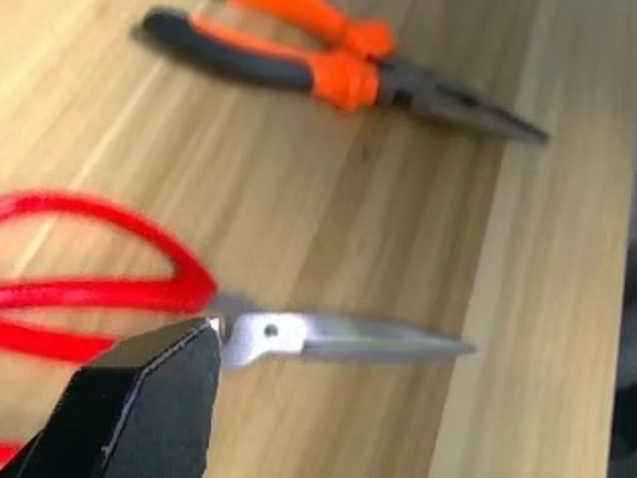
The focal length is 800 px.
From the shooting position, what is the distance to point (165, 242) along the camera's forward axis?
252mm

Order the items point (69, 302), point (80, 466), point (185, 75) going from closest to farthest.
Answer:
point (80, 466) < point (69, 302) < point (185, 75)

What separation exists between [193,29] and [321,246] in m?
0.100

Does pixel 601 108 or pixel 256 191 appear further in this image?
pixel 601 108

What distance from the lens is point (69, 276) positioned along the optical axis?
24.4cm

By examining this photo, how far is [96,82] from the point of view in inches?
11.57

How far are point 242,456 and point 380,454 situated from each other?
0.039m

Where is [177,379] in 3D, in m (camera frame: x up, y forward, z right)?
(-0.016, 0.088, -0.015)

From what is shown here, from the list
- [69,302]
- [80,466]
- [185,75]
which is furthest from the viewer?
[185,75]

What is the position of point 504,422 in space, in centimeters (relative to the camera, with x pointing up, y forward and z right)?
(-5.5, 23.4, 5.6)

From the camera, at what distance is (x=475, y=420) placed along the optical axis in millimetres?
234

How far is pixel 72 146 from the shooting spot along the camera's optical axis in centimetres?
27.4

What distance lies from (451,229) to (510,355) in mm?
51

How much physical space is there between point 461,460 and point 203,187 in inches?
4.82

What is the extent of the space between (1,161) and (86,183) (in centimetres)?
2.8

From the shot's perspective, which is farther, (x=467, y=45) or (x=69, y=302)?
(x=467, y=45)

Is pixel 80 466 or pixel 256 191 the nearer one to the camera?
pixel 80 466

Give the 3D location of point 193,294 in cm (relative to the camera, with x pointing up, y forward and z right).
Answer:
(-1.7, 24.2, -3.7)

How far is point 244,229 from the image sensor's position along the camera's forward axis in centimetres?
26.4

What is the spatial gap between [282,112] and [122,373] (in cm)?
22.8

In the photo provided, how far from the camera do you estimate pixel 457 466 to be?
0.224 m

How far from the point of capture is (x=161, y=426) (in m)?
0.081

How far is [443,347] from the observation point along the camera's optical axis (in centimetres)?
24.5
